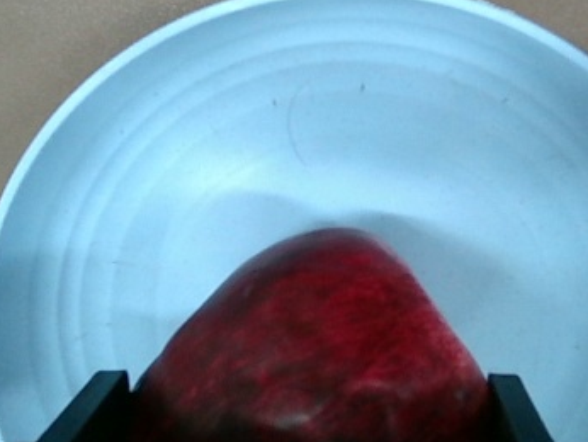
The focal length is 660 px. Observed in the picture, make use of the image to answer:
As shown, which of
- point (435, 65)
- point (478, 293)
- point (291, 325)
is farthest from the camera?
point (478, 293)

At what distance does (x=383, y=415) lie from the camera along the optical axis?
12.6 centimetres

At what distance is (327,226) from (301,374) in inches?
2.46

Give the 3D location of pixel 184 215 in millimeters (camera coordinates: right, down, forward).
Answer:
(-30, -2, 187)

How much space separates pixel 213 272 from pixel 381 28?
84 millimetres

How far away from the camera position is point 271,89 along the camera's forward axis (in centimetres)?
17.1

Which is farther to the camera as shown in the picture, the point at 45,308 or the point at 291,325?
the point at 45,308

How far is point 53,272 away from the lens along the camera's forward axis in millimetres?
186

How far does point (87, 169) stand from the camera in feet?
0.577

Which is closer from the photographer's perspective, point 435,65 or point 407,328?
point 407,328

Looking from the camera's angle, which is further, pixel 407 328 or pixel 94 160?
pixel 94 160

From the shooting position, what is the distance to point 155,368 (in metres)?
0.151

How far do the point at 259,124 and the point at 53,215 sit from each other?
0.059 metres

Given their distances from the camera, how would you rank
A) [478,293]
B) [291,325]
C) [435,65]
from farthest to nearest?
[478,293] > [435,65] > [291,325]

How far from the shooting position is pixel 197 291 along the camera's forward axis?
0.195m

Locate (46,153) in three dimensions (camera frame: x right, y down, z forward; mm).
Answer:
(-61, -17, 166)

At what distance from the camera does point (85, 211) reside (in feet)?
0.595

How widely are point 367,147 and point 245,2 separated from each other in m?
0.050

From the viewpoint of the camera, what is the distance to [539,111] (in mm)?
163

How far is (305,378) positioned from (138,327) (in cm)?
8.3

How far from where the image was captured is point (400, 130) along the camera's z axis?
174 millimetres

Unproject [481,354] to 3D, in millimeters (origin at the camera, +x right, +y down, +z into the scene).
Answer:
(54, 38, 190)

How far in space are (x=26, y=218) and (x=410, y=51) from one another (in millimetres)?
107
